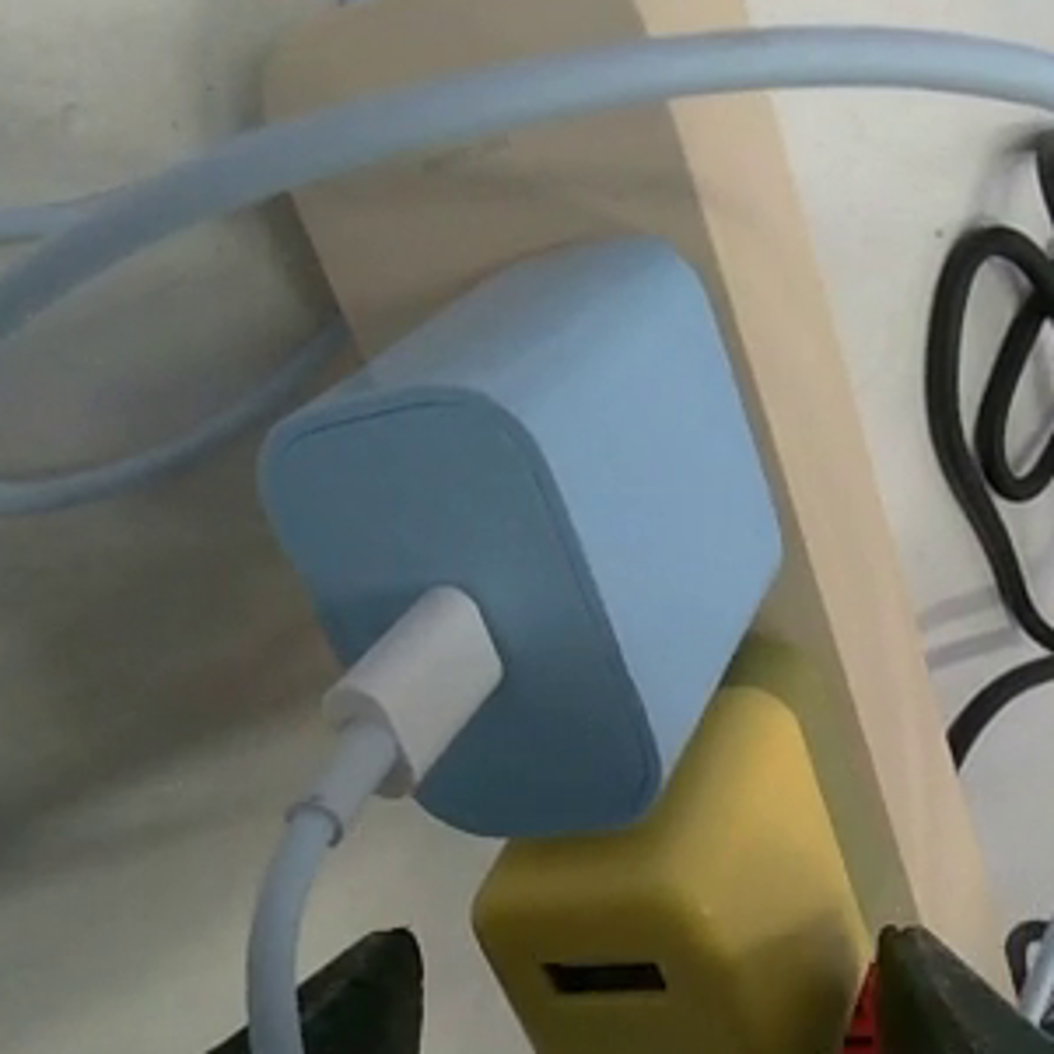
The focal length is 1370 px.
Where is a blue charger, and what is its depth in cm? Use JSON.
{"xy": [544, 456], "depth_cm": 10.3}
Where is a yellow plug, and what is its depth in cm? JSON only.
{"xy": [677, 954], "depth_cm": 12.2}
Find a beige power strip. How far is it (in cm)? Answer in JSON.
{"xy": [691, 169], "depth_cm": 12.8}
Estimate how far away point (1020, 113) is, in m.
0.317
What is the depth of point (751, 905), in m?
0.128
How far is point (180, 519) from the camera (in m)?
0.158
